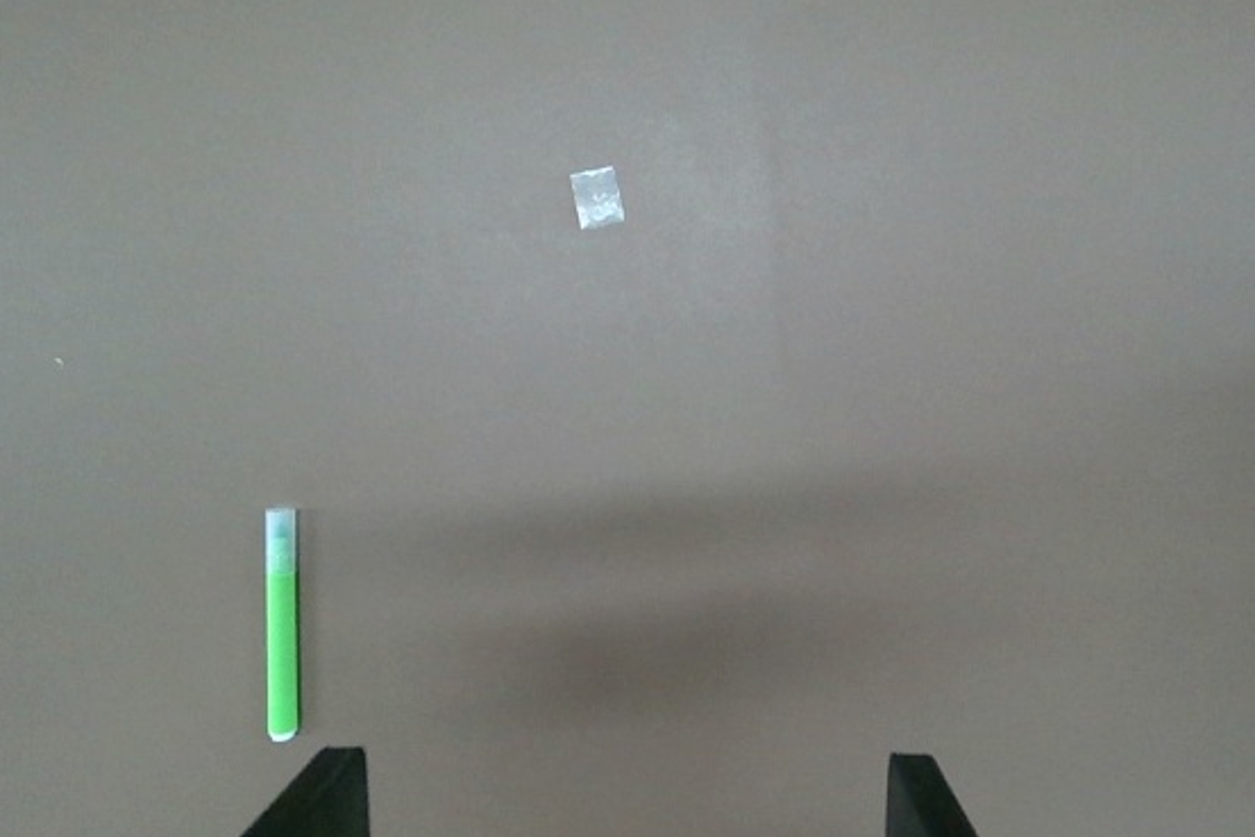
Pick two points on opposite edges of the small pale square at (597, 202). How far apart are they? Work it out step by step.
Actual size ≈ 3.2 cm
Opposite edges: (591, 168), (603, 228)
Size in the image = √((603 - 591)² + (228 - 168)²) = 61 px
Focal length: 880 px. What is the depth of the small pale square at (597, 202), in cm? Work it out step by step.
Depth = focal length × actual size / size in the image = 880 × 3.2 / 61 = 46.2 cm
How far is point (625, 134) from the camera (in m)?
0.46
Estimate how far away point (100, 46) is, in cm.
45.0
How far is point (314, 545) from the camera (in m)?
0.49
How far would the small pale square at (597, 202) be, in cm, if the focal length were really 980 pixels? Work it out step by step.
Depth = focal length × actual size / size in the image = 980 × 3.2 / 61 = 51.4 cm
